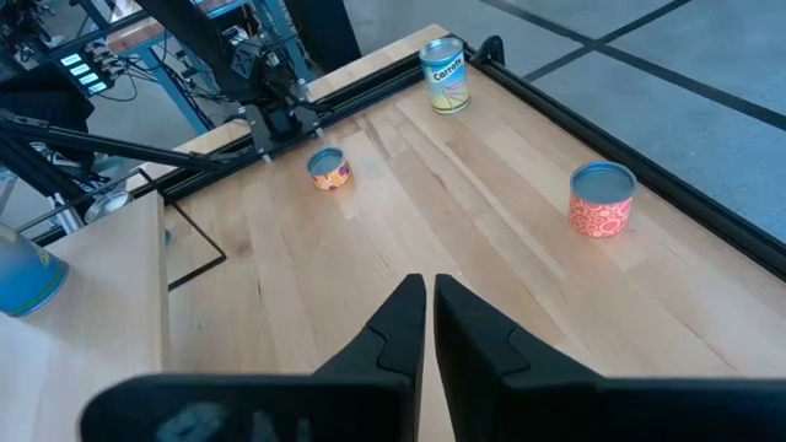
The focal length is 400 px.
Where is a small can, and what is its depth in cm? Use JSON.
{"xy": [327, 168], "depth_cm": 60.8}
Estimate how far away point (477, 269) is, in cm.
45.9
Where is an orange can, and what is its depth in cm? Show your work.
Location: (601, 200)
Edges: (600, 236), (604, 161)
Apparent span = sqrt((604 - 600)**2 + (236 - 161)**2) = 75 px
True span ~ 8.3 cm
Distance from the camera = focal length * true span / apparent span = 400 * 8.3 / 75 = 44.3 cm
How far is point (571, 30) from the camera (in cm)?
235.7
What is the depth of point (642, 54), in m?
2.02
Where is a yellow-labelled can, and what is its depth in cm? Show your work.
Location: (445, 74)
Edges: (439, 38), (449, 113)
Apparent span = sqrt((449 - 439)**2 + (113 - 38)**2) = 76 px
True span ~ 11.6 cm
Distance from the camera = focal length * true span / apparent span = 400 * 11.6 / 76 = 61.1 cm
